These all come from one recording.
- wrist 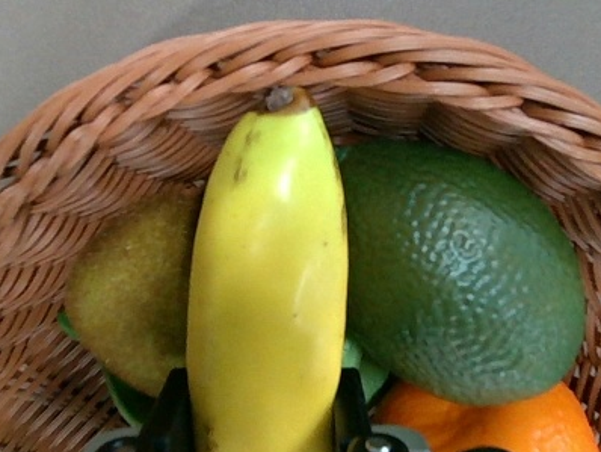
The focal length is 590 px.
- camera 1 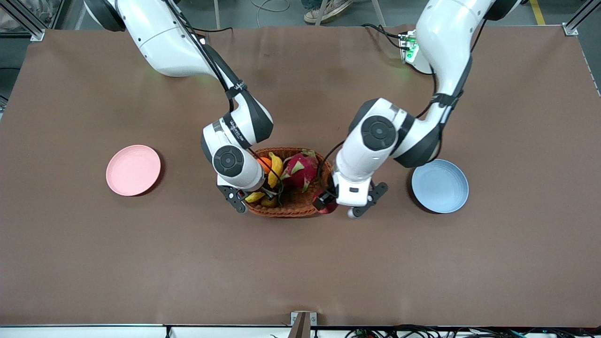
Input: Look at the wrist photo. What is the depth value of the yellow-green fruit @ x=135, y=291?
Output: roughly 16.0 centimetres
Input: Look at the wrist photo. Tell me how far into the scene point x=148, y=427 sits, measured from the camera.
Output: roughly 13.2 centimetres
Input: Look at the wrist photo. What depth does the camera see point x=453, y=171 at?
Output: roughly 14.7 centimetres
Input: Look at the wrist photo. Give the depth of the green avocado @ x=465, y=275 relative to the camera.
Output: roughly 14.3 centimetres
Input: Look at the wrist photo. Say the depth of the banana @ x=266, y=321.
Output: roughly 12.6 centimetres
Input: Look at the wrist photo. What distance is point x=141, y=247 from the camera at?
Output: roughly 16.1 centimetres
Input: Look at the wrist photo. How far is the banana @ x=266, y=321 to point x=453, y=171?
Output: roughly 6.1 centimetres
